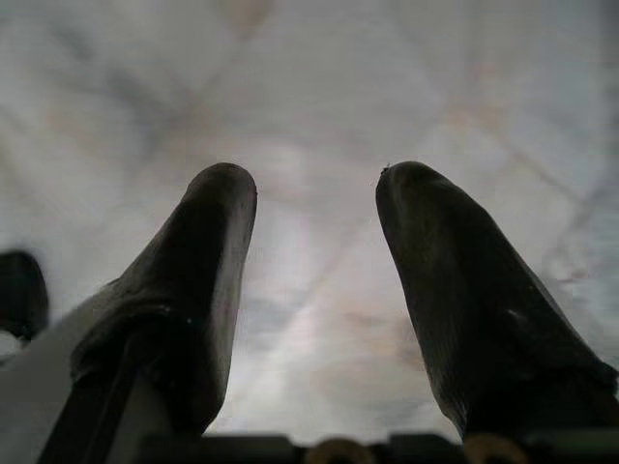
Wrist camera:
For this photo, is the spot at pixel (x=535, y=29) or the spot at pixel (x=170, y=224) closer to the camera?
The spot at pixel (x=170, y=224)
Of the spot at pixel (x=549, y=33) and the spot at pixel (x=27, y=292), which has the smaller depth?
The spot at pixel (x=27, y=292)
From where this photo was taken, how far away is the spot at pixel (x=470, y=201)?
75 millimeters
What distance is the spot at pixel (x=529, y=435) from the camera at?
66 millimeters
